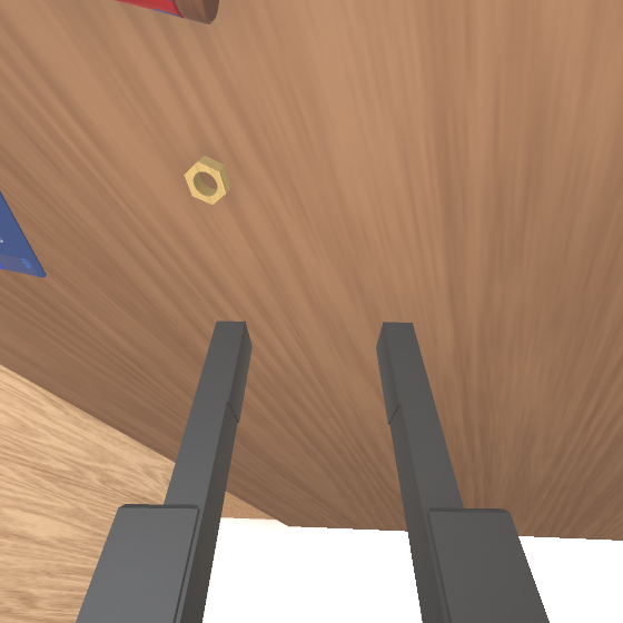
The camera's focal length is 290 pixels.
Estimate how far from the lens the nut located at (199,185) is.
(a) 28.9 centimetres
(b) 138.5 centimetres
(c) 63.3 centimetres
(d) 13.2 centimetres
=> d
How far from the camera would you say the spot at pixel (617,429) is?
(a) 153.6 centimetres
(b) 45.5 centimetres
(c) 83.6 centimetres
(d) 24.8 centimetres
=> d
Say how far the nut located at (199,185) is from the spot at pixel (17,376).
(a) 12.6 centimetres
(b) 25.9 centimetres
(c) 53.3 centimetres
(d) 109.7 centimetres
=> c
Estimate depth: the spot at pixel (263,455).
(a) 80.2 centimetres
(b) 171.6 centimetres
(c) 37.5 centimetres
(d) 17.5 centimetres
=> c
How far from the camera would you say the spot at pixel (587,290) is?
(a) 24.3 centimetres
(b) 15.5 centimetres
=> b
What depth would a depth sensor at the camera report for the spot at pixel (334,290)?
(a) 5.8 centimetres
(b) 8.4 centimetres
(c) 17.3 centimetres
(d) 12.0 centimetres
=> c
